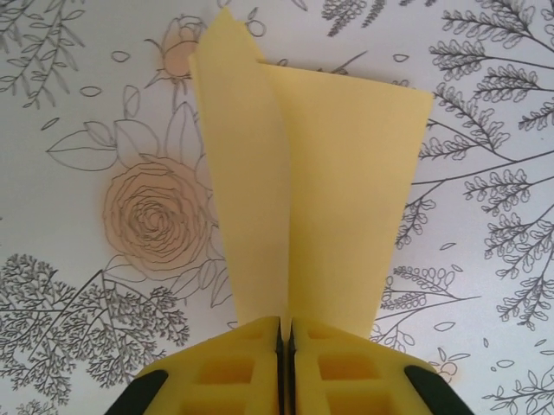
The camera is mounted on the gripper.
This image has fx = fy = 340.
(1) Based on this photo, what's the distance between the spot at [475, 111] and the spot at [443, 246] (cm)? Just the number.
Solution: 4.3
(2) The spot at [75, 356] vs the spot at [475, 111]: is the first one farther from the camera? Return a boolean.
Solution: true
(3) How far does the spot at [305, 239] sit from the spot at [30, 150] (cm)? Just the number.
Solution: 10.1
